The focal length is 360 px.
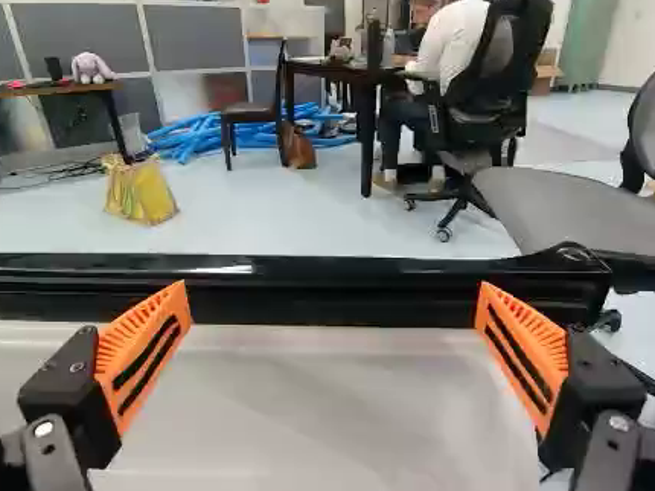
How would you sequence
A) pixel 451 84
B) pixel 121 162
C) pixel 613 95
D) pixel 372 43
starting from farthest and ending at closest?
pixel 613 95 → pixel 121 162 → pixel 372 43 → pixel 451 84

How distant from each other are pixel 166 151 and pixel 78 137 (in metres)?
0.646

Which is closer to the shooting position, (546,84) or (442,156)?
(442,156)

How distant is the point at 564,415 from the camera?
118mm

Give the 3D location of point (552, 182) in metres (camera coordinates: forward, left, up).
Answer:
(1.018, -0.645, 0.181)

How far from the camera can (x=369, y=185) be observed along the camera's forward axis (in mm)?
2337

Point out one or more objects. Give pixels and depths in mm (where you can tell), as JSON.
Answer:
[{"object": "white door liner", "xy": [290, 446]}, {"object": "office chair", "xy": [608, 231], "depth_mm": 761}]

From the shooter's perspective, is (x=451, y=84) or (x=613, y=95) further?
(x=613, y=95)

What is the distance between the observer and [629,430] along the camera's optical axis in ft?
0.347

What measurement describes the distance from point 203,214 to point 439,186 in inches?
58.57

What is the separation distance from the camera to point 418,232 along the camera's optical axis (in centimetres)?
192.7

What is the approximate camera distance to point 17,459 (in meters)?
0.108

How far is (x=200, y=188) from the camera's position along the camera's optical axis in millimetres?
2539

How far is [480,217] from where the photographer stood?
6.775 feet

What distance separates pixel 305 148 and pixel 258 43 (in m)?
1.541

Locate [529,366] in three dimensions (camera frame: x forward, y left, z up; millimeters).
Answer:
(137, -74, -44)

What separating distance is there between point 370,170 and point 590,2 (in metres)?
5.795

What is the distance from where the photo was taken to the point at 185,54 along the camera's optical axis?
3160 millimetres
